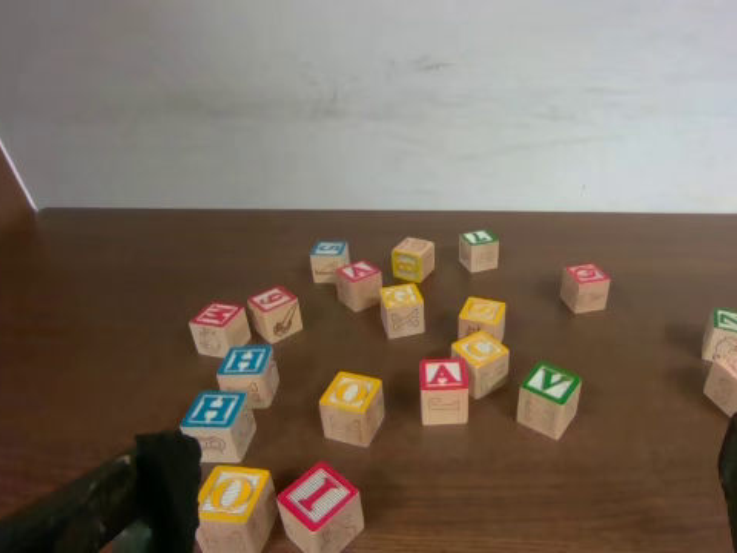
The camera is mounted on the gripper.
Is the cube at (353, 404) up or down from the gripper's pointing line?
Move down.
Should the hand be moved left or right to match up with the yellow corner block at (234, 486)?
That's left.
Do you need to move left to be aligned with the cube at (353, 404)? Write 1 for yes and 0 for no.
1
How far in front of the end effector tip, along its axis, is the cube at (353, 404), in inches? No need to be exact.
That'd be 6 inches.
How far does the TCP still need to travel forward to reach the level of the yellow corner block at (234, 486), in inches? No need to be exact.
Approx. 4 inches.
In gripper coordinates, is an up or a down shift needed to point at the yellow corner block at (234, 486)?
Move down.
